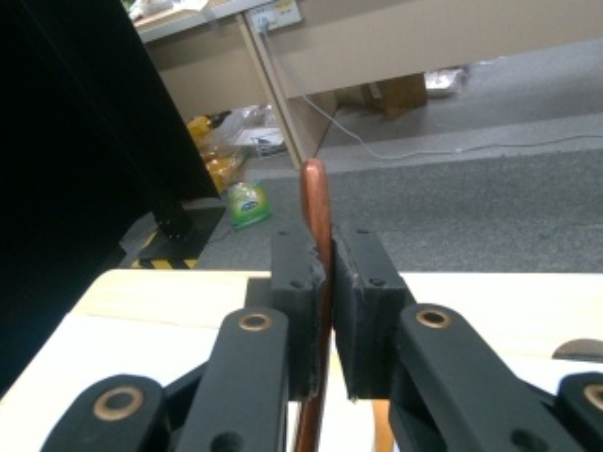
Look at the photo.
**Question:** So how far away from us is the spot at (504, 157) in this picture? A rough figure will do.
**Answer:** It's about 1.4 metres away.

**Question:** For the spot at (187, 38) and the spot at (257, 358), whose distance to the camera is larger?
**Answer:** The farther one is the spot at (187, 38).

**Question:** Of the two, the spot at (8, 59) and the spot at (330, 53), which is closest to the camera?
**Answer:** the spot at (8, 59)

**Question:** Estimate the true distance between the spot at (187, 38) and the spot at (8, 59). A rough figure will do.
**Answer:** ~0.6 metres

